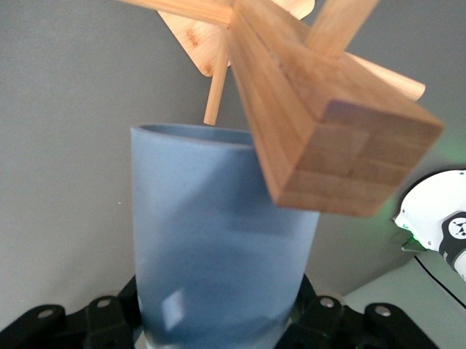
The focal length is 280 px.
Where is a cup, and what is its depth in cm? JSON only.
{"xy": [219, 247], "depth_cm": 8.7}
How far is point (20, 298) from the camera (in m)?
0.669
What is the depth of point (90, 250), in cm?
58.5
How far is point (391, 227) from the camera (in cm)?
63.4
